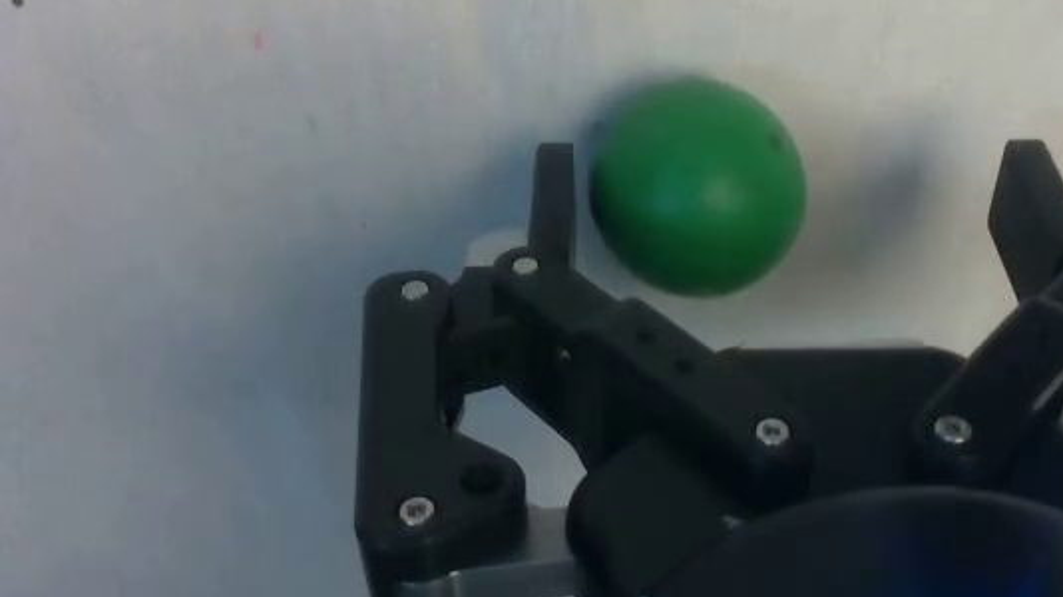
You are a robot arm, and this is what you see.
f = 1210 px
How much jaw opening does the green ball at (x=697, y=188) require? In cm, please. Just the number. 4.3
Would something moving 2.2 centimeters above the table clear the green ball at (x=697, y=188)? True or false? False
